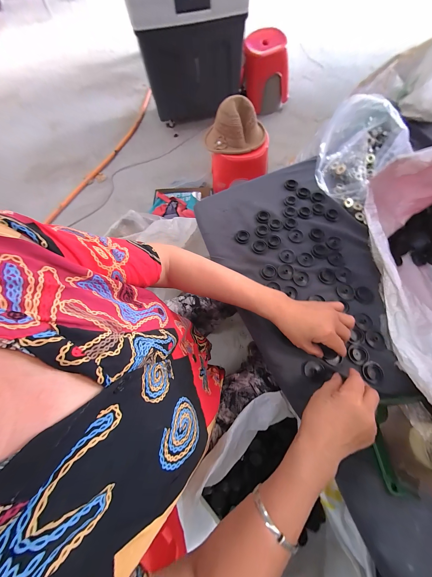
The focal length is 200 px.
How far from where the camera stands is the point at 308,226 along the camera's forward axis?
0.455 meters

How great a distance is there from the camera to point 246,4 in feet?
3.389

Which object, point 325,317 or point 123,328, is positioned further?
point 325,317

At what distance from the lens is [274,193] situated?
49.8 cm

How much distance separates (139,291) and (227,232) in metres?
0.250

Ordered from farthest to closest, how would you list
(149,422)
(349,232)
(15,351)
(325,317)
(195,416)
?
(349,232) → (325,317) → (195,416) → (149,422) → (15,351)

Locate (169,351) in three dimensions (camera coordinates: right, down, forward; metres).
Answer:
(-0.067, 0.092, 0.286)

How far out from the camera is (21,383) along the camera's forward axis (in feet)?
0.468

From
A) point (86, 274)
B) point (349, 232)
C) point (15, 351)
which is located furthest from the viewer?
point (349, 232)

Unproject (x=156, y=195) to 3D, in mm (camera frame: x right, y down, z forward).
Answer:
(-306, -475, 1004)

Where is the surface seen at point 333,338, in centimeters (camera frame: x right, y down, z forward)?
(17.8, 7.6, 29.8)

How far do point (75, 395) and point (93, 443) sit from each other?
39mm

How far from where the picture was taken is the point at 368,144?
1.636 ft

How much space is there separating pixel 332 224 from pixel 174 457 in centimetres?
52.2

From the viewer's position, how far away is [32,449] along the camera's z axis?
0.125 meters

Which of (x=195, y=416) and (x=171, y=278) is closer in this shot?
(x=195, y=416)

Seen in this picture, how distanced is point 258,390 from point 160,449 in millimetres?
242

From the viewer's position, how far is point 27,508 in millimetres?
120

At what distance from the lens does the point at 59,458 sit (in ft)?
0.427

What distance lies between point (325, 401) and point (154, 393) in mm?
223

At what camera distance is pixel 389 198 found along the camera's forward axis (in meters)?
0.386

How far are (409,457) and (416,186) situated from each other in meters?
0.453

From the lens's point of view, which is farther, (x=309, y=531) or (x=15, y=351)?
(x=309, y=531)
